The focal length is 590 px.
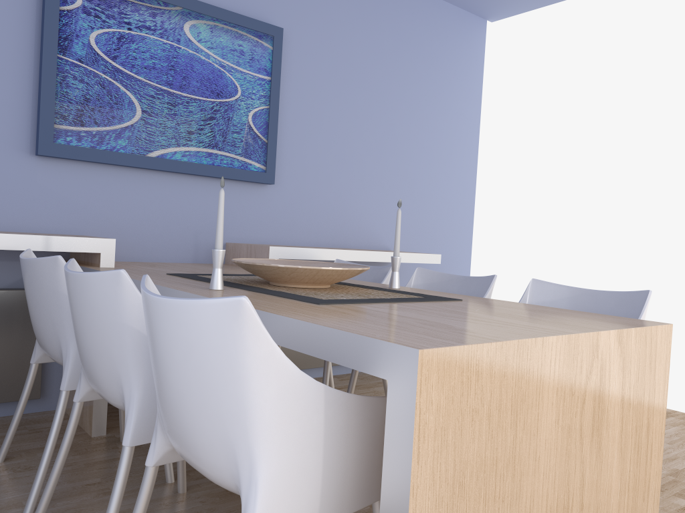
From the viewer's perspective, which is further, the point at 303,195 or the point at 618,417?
the point at 303,195

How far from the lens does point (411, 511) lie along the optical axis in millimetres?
997

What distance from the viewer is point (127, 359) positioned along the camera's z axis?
144 centimetres

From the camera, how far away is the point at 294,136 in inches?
142

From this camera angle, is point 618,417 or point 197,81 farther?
point 197,81

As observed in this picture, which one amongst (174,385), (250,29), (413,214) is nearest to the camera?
(174,385)

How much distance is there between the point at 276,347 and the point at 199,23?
2588mm

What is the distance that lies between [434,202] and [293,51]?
155 centimetres

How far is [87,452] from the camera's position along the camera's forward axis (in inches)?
91.6

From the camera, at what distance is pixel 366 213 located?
4.00m

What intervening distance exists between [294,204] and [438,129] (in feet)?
4.64

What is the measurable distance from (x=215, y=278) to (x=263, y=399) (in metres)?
0.87

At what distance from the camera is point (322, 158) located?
3.74 m

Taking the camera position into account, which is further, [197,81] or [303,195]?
[303,195]

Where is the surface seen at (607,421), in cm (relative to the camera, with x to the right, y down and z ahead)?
(63, 39, 142)

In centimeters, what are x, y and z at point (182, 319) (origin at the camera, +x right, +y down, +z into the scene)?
(-28, 11, 103)

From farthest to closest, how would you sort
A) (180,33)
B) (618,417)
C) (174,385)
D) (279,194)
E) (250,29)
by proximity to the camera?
(279,194) → (250,29) → (180,33) → (618,417) → (174,385)

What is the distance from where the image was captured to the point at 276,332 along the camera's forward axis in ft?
4.33

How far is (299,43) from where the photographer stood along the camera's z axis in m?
3.58

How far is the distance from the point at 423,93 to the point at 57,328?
3.15 meters

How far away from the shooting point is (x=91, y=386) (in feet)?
5.39

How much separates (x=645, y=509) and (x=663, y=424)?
0.23 metres

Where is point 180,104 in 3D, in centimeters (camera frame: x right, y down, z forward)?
(-83, -79, 306)
